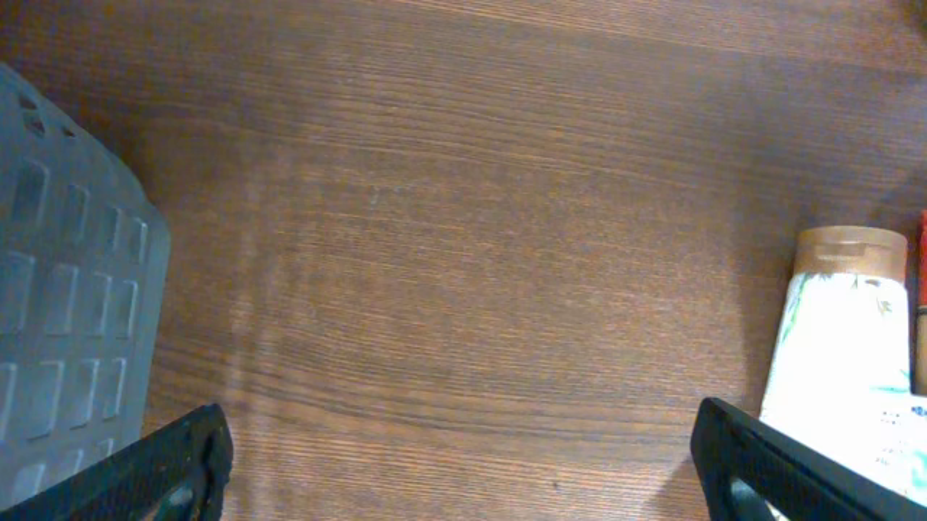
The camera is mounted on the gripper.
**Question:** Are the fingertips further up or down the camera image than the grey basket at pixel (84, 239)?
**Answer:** Down.

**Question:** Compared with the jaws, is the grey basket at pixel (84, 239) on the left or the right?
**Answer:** Left.

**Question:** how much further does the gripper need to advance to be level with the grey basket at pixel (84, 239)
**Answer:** Approx. 11.2 centimetres.

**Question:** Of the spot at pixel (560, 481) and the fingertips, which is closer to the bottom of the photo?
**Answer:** The spot at pixel (560, 481).

